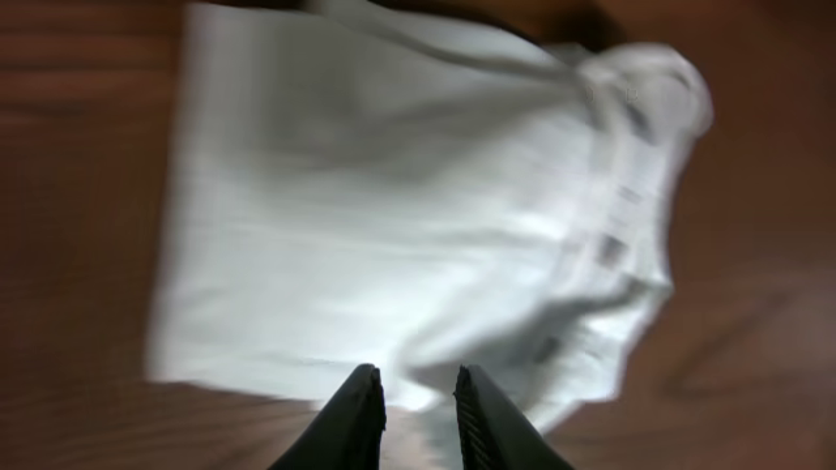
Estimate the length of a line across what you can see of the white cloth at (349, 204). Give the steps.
Physical size ≈ 27.3 cm
Edge pixels: (171, 182), (664, 243)
Size in pixels = √((664 − 171)² + (243 − 182)²) = 497 px
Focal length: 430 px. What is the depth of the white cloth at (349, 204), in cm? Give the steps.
Depth = focal length × physical size ÷ size in pixels = 430 × 27.3 ÷ 497 = 23.6 cm
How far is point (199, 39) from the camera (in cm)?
19.4
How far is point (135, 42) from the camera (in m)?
0.189
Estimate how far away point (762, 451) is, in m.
0.296
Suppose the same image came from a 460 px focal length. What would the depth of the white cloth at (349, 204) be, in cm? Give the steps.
Depth = focal length × physical size ÷ size in pixels = 460 × 27.3 ÷ 497 = 25.3 cm
